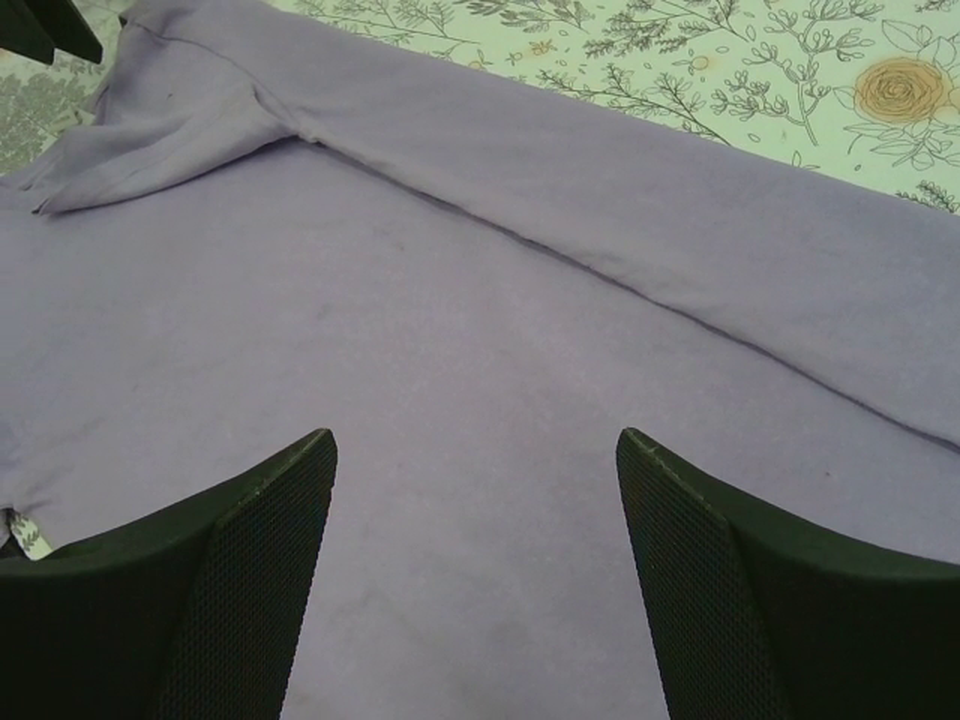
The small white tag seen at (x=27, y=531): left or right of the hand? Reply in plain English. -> To center on the small white tag seen at (x=27, y=531), the arm must translate left.
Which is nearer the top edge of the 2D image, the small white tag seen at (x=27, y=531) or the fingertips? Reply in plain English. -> The fingertips are closer to the top edge than the small white tag seen at (x=27, y=531).
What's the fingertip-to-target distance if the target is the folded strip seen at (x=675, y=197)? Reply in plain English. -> The distance from the fingertips to the folded strip seen at (x=675, y=197) is 205mm.
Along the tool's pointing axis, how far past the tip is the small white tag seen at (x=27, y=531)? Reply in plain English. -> The along-axis distance from the fingertips to the small white tag seen at (x=27, y=531) works out to 65mm.
